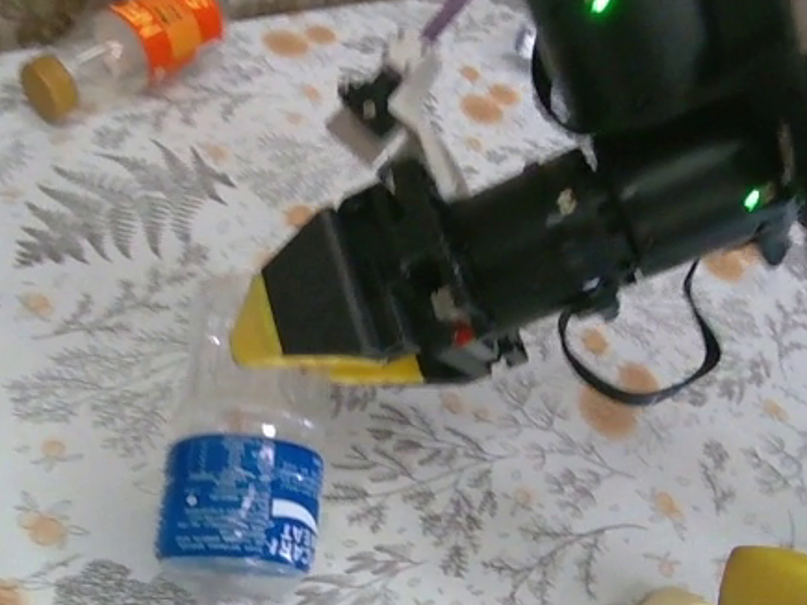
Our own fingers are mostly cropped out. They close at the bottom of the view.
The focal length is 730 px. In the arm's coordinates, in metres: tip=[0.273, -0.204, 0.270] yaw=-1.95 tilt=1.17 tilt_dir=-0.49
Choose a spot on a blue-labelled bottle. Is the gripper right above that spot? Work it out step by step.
Blue-labelled bottle: pixel (238, 505)
Where the gripper would land: below the picture
Gap right in the picture ≈ -0.002 m
Gap up in the picture ≈ 0.088 m
Picture right, in the arm's axes = (cos(yaw), sin(yaw)) = (cos(-1.95), sin(-1.95)) = (-0.370, -0.929)
Picture up, in the arm's axes = (-sin(yaw), cos(yaw)) = (0.929, -0.370)
Move = gap right × picture right + gap up × picture up = -0.002 × (-0.370, -0.929) + 0.088 × (0.929, -0.370) = (0.082, -0.031) m
Goal = tip + move = (0.273, -0.204) + (0.082, -0.031) = (0.355, -0.235) m
Distance to move = √(0.082² + (-0.031)²) = 0.088 m
Lined up (within 0.02 m)? 0.088 ≥ 0.02, so no
